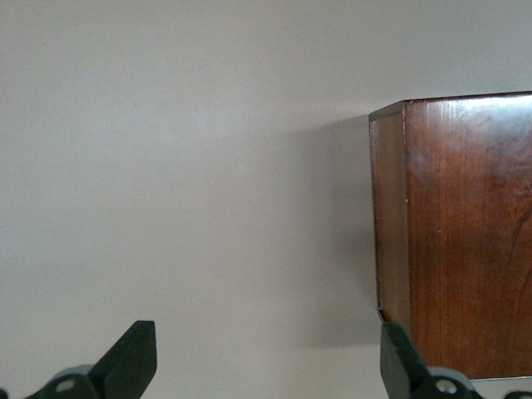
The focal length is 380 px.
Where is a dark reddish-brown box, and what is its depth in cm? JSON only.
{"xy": [489, 181], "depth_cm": 43.2}
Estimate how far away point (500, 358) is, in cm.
46.0
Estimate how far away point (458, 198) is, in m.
0.435
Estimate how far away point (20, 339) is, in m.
0.694
